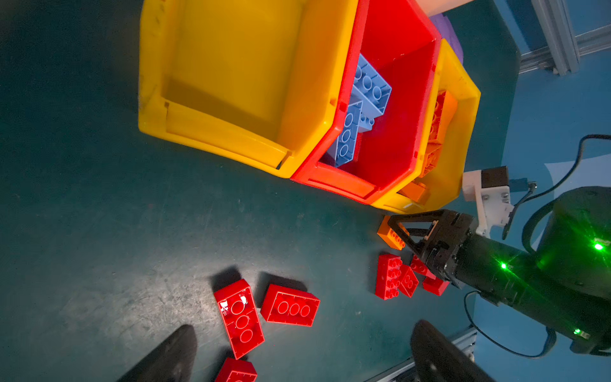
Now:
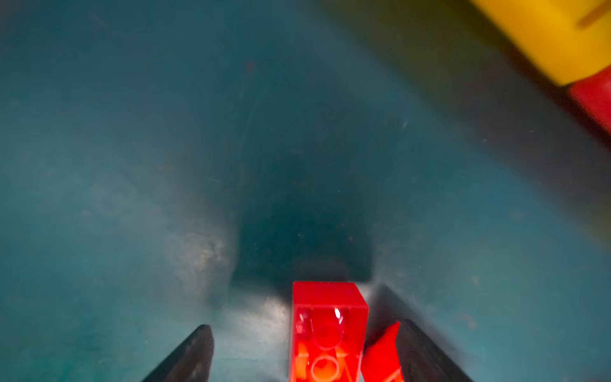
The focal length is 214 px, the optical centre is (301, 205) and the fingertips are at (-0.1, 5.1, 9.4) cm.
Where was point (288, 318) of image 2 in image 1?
[217, 312]
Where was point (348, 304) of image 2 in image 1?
[241, 289]
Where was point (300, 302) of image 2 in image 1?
[220, 299]
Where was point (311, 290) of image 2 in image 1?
[223, 291]
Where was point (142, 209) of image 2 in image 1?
[108, 302]
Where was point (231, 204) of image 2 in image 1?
[164, 273]
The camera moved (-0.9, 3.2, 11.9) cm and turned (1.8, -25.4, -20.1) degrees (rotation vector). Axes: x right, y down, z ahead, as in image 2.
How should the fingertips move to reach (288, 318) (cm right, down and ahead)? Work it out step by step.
Same point in image 1: (217, 312)
Lens distortion: small, but non-square pixels can throw off triangulation
Depth ≈ 11.4 cm
Right of the camera ≈ -0.7 cm
Down from the camera ≈ 5.6 cm
From the fingertips = (right, down, depth) - fingertips = (-0.7, 5.6, 11.4) - (-0.1, 5.1, 9.4) = (-0.6, 0.5, 2.0) cm
Is that point where the fingertips would close? no
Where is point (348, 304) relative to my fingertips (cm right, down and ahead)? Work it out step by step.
Same point in image 1: (241, 289)
Lens distortion: small, but non-square pixels can throw off triangulation
Depth ≈ 9.4 cm
Right of the camera ≈ 2.1 cm
Down from the camera ≈ 4.0 cm
From the fingertips = (right, down, depth) - fingertips = (2.1, 4.0, 9.4) - (-0.1, 5.1, 9.4) = (2.2, -1.1, 0.0) cm
Is that point where the fingertips would close? maybe
